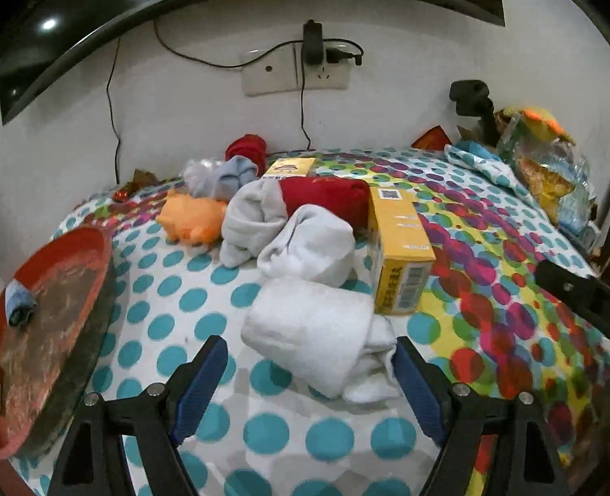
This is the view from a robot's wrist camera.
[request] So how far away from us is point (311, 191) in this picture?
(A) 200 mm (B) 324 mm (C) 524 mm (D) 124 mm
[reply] (A)
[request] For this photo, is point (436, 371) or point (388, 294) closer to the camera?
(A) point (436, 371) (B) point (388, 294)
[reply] (A)
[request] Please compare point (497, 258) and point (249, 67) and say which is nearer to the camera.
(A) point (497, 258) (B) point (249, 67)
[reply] (A)
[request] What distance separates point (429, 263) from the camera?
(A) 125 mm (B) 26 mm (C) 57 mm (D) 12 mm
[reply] (A)
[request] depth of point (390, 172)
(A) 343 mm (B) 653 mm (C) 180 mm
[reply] (A)
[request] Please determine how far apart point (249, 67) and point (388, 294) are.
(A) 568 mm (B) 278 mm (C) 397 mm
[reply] (C)
